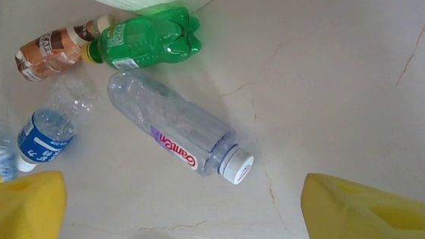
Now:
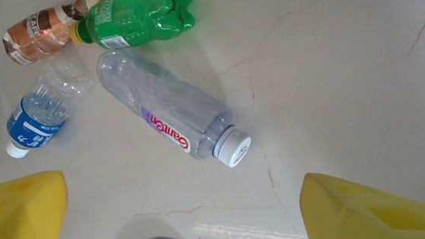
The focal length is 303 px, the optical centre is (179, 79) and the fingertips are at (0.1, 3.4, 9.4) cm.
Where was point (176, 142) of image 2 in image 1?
[184, 160]
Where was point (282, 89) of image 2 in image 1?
[283, 111]
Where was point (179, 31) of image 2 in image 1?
[187, 55]
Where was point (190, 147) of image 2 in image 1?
[197, 164]
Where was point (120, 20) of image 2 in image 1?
[131, 44]
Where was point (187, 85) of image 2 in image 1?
[194, 106]
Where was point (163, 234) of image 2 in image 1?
out of view
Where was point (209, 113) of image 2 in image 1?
[215, 133]
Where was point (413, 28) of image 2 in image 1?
[401, 59]
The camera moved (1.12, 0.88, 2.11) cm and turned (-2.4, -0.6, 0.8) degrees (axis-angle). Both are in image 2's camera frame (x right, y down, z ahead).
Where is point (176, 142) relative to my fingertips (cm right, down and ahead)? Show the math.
Match in image 1: (184, 160)
Lens distortion: small
Without the rotation = (184, 160) rotated by (2.4, 0.6, -0.8) degrees = (188, 146)
Parallax in x = 188 - 176 = 12 px
Pixels from centre = 188 - 179 = 9 px
Depth = (focal length * move right - pixels from centre * move ahead) / parallax = (303 * 1.12 - 9 * 2.11) / 12 = (339.36 - 18.99) / 12 = 320.37 / 12 = 26.7 cm
Right of the camera = (x - centre x) * depth / focal length = (176 - 179) * 26.7 / 303 = -0.3 cm
Down from the camera = (y - centre y) * depth / focal length = (142 - 79) * 26.7 / 303 = 5.6 cm
Offset = (right, down, depth) - fingertips = (-0.3, 5.6, 26.7) - (0.1, 3.4, 9.4) = (-0.4, 2.2, 17.3) cm
Is that point where the fingertips would close? no
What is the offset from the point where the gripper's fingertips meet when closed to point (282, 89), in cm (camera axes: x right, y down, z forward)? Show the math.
Match in image 1: (283, 111)
Lens distortion: small
Without the rotation = (283, 111) rotated by (2.4, 0.6, -0.8) degrees = (287, 97)
Parallax in y = 97 - 89 = 8 px, too small to triangulate
Depth by eye ≈ 27.1 cm
Right of the camera = (x - centre x) * depth / focal length = (282 - 179) * 27.1 / 303 = 9.2 cm
Down from the camera = (y - centre y) * depth / focal length = (89 - 79) * 27.1 / 303 = 0.9 cm
Offset = (right, down, depth) - fingertips = (9.2, 0.9, 27.1) - (0.1, 3.4, 9.4) = (9.1, -2.5, 17.7) cm
Is that point where the fingertips would close? no
